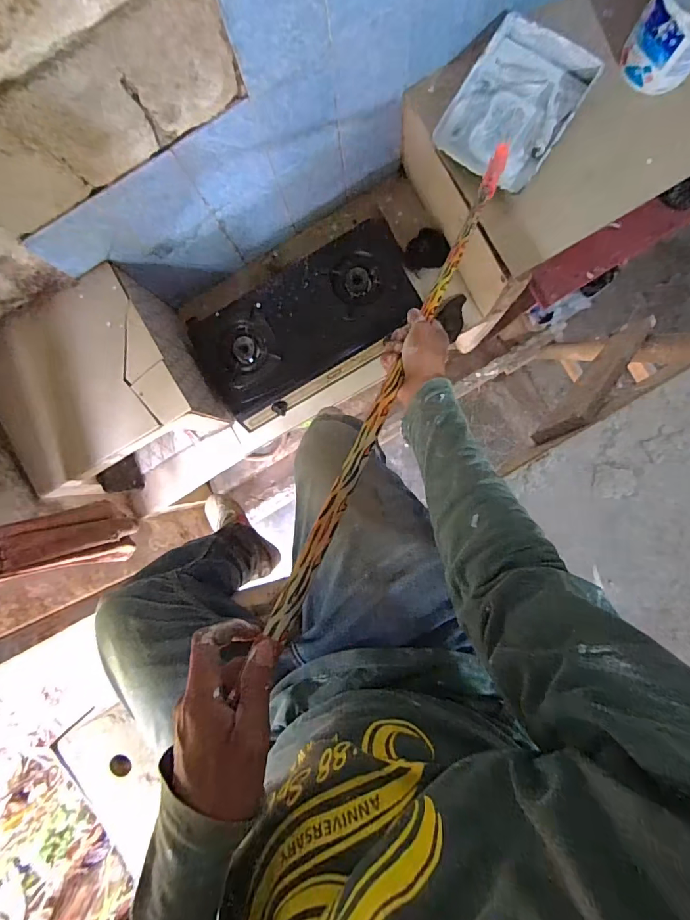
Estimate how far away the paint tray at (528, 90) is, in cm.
106.4
